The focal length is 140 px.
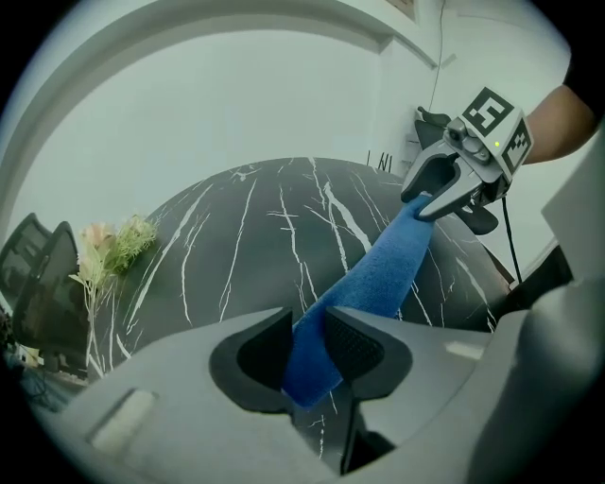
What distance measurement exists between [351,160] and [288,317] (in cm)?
116.6

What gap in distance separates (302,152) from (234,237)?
775 mm

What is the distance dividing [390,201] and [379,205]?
0.033 metres

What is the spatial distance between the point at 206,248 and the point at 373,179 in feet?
1.237

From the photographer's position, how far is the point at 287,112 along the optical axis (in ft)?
1.931

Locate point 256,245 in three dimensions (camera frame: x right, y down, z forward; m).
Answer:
(-0.067, 0.010, 0.191)

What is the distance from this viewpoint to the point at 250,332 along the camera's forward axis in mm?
68

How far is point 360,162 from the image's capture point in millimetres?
1041

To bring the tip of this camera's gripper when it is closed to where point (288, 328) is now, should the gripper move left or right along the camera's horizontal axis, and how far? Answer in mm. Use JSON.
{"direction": "left", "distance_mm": 20}

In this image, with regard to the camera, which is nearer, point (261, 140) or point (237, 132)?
point (237, 132)

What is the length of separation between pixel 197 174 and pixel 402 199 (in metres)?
0.828

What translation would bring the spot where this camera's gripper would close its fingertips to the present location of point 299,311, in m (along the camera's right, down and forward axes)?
(-0.014, 0.018, 0.021)

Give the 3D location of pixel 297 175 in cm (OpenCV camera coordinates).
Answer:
(-1.9, -15.8, 33.9)

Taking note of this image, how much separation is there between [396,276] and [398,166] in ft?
4.808

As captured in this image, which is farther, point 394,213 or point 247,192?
point 247,192

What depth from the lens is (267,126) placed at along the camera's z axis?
59.5 cm

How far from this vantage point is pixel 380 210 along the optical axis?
0.757 feet

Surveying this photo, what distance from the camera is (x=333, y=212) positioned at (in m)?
0.232

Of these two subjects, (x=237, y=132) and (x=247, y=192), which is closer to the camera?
(x=247, y=192)

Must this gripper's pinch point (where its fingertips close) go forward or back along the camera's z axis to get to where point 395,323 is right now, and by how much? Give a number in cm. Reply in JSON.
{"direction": "back", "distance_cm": 4.3}

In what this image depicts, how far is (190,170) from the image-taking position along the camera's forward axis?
0.547m

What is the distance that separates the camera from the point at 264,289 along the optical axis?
0.481ft

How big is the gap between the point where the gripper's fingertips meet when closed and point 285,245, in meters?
0.096

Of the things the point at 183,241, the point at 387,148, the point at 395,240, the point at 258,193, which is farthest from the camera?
the point at 387,148

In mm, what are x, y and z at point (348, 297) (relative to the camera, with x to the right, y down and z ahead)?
(40, 54, 122)

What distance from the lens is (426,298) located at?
12.5 cm

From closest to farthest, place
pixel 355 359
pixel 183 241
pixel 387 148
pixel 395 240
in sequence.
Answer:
pixel 355 359 < pixel 395 240 < pixel 183 241 < pixel 387 148
